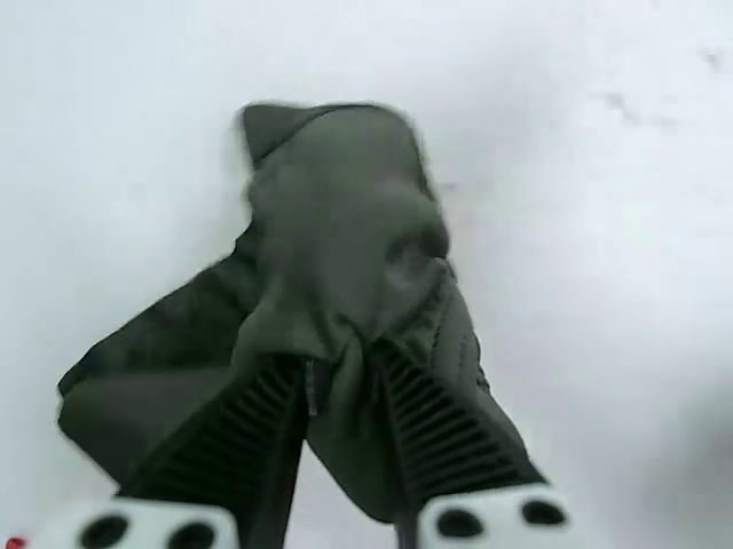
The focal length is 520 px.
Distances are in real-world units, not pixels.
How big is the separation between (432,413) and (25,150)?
324 millimetres

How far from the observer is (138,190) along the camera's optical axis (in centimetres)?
30.4

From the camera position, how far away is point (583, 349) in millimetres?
267

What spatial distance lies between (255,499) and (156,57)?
0.928 ft

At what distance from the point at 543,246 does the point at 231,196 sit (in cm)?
17.2

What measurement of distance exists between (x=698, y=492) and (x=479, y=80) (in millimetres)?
237

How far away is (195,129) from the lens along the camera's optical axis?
0.962ft

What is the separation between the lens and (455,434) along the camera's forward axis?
0.311ft

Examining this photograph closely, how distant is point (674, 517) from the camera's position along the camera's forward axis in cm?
26.6

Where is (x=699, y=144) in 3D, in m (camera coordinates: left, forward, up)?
(-0.160, 0.248, 0.063)

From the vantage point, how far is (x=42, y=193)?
1.036ft

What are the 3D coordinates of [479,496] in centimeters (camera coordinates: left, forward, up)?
(-1.7, 7.8, -3.3)

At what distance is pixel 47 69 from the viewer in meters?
0.307

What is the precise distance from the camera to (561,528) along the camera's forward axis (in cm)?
7.2

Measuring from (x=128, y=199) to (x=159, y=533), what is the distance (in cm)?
27.3

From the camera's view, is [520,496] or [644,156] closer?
[520,496]

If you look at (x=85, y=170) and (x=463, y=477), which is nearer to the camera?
(x=463, y=477)

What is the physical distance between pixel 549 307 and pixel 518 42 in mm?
134

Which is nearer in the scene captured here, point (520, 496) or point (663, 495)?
point (520, 496)

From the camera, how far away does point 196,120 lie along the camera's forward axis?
0.293m

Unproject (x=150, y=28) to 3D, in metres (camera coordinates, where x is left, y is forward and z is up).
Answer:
(0.121, 0.293, 0.140)
